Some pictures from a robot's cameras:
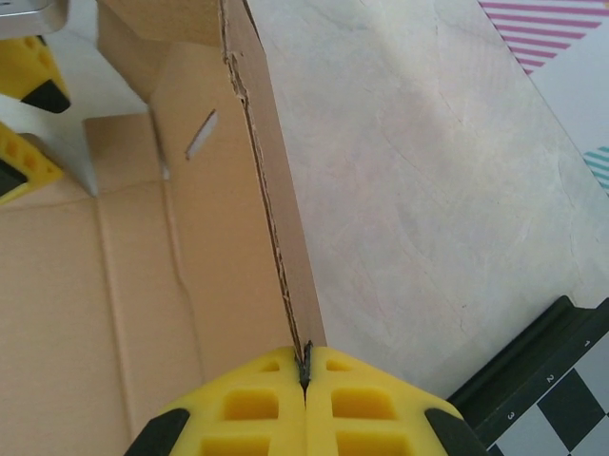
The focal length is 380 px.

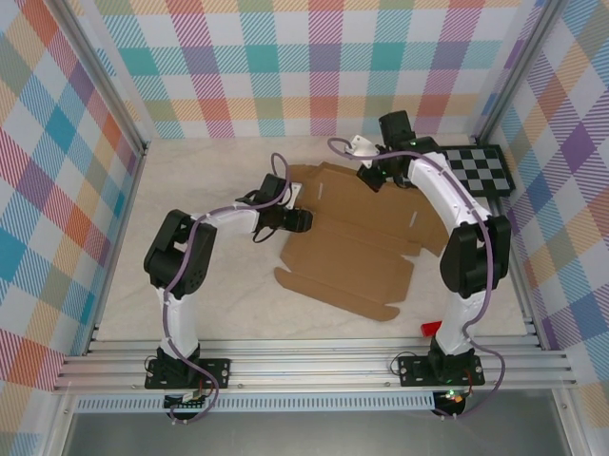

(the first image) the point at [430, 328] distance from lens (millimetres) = 289
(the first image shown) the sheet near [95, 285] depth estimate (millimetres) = 240
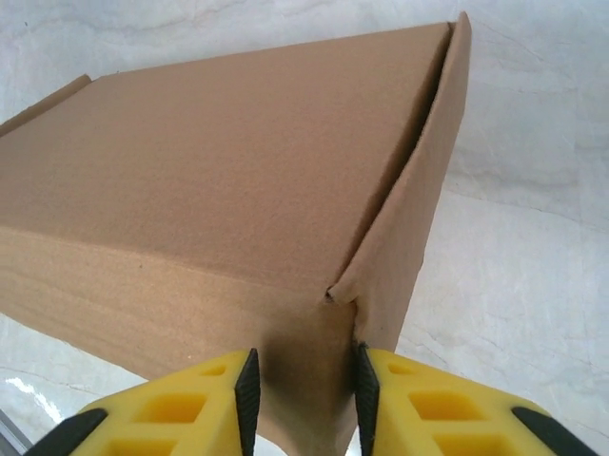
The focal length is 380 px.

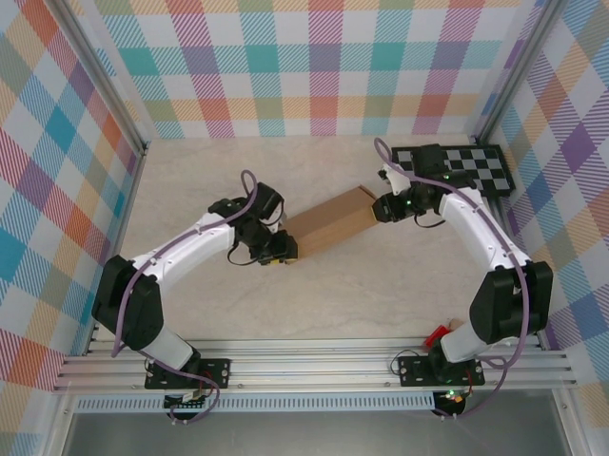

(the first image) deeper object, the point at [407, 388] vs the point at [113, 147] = point at [113, 147]
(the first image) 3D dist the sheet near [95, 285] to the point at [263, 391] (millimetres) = 211
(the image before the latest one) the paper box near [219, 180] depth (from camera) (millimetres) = 133
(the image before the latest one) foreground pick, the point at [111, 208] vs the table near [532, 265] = point at [111, 208]
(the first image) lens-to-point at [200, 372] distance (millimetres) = 245
